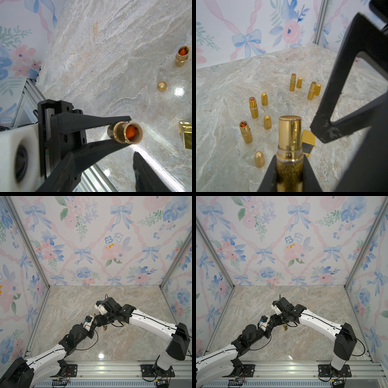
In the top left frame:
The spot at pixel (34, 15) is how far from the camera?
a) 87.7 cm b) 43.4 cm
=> b
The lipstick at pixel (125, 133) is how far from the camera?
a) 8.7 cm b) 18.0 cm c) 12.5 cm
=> a
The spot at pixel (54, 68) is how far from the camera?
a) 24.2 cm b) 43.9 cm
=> b
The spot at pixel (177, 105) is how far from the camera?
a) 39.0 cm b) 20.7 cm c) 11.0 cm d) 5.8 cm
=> b
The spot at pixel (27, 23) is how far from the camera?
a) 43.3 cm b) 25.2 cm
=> a
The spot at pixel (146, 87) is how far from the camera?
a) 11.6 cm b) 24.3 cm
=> b
